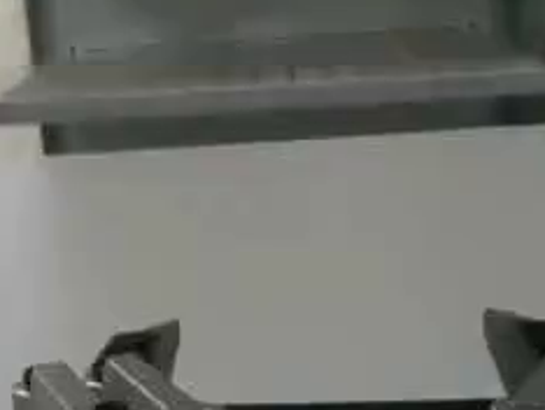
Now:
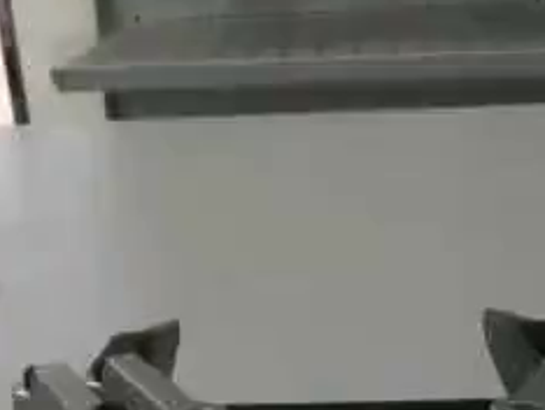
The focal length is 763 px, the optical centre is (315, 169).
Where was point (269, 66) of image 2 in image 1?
[203, 96]
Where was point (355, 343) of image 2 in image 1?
[253, 386]
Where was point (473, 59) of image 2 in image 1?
[408, 84]
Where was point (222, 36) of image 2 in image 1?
[158, 66]
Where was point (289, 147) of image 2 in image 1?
[208, 181]
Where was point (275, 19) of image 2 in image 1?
[212, 48]
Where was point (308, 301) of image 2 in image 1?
[210, 343]
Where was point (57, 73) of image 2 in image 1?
out of view
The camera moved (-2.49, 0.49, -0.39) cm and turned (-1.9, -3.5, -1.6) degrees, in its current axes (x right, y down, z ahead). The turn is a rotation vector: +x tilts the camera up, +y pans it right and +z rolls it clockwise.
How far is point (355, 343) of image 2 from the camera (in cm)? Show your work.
Same point in image 1: (253, 386)
Lens distortion: small
With the camera's turn undone = (253, 386) rotated by (1.9, 3.5, 1.6) degrees = (294, 357)
Disparity in x = 294 - 355 = -61 px
Pixels from centre = 294 - 315 = -21 px
Depth = (focal length × move right - pixels from centre × move ahead) / disparity = (763 × (-2.49) - (-21) × (-0.39)) / (-61) = (-1899.87 - 8.19) / (-61) = -1908.06 / (-61) = 31.3 cm
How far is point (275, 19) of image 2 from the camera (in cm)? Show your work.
Same point in image 1: (212, 48)
Lens distortion: small
With the camera's turn undone = (212, 48) rotated by (1.9, 3.5, 1.6) degrees = (262, 21)
Disparity in x = 262 - 275 = -13 px
Pixels from centre = 262 - 315 = -53 px
Depth = (focal length × move right - pixels from centre × move ahead) / disparity = (763 × (-2.49) - (-53) × (-0.39)) / (-13) = (-1899.87 - 20.67) / (-13) = -1920.54 / (-13) = 147.7 cm
